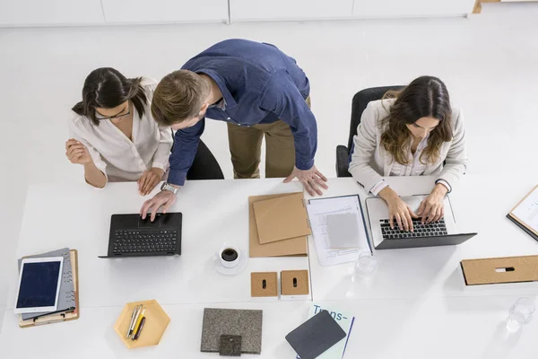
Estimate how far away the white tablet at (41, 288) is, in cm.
185.4
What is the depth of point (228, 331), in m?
1.78
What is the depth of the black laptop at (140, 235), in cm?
195.2
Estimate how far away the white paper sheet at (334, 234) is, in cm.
200.4
